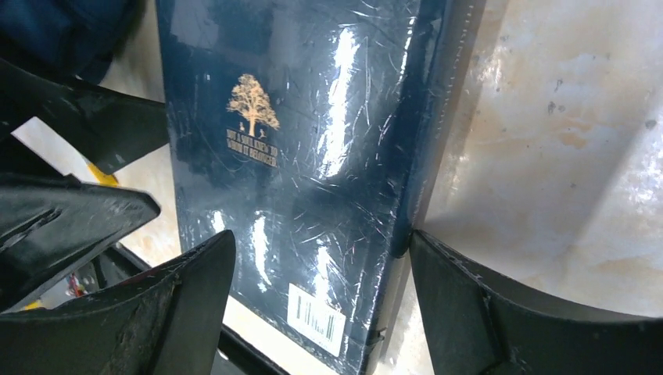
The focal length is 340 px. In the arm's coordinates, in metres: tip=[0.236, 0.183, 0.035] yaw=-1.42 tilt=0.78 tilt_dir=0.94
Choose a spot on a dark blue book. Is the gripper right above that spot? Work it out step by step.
Dark blue book: pixel (307, 81)
Spot straight below the gripper: (326, 233)
Gap right in the picture ≈ -0.007 m
Gap up in the picture ≈ 0.065 m
Picture right, in the arm's axes = (cos(yaw), sin(yaw)) = (cos(-1.42), sin(-1.42)) = (0.150, -0.989)
Picture up, in the arm's axes = (-sin(yaw), cos(yaw)) = (0.989, 0.150)
Move = gap right * picture right + gap up * picture up = -0.007 * (0.150, -0.989) + 0.065 * (0.989, 0.150) = (0.063, 0.017) m
New position = tip + move = (0.236, 0.183) + (0.063, 0.017) = (0.299, 0.200) m
Length of the move = sqrt(0.063^2 + 0.017^2) = 0.065 m
Lined up (within 0.02 m)? 0.065 >= 0.02, so no
